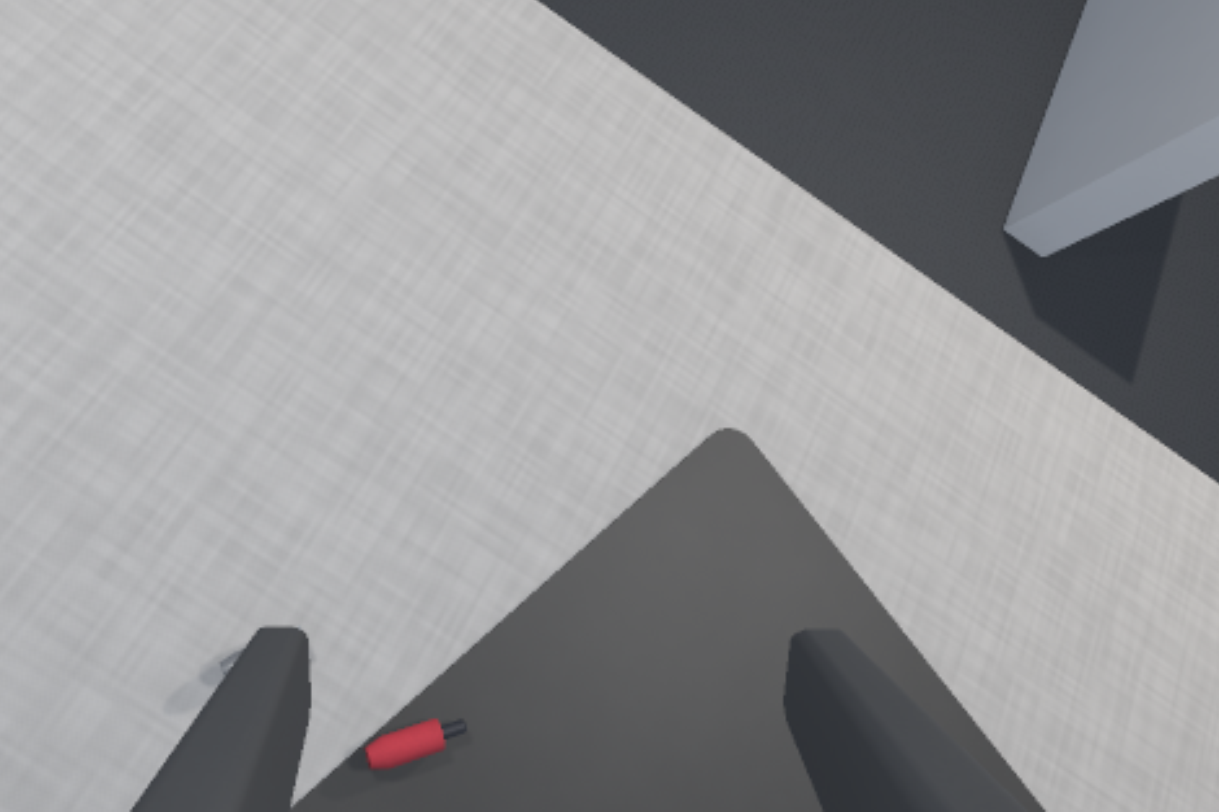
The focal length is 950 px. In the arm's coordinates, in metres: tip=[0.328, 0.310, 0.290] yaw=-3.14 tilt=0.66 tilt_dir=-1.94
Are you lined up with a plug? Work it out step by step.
Plug: at (411, 743)
Where the gripper would land, going straight down: (306, 662)
Gap right in the image ≈ 0.040 m
Gap up in the image ≈ -0.029 m
Image right, in the arm's axes = (cos(yaw), sin(yaw)) = (cos(-3.14), sin(-3.14)) = (-1.000, -0.002)
Image up, in the arm's axes = (-sin(yaw), cos(yaw)) = (0.002, -1.000)
Move = gap right * image right + gap up * image up = 0.040 * (-1.000, -0.002) + (-0.029) * (0.002, -1.000) = (-0.040, 0.029) m
Target = tip + move = (0.328, 0.310) + (-0.040, 0.029) = (0.288, 0.339) m
Length of the move = sqrt((-0.040)^2 + 0.029^2) = 0.049 m
Lined up (within 0.02 m)? 0.049 >= 0.02, so no
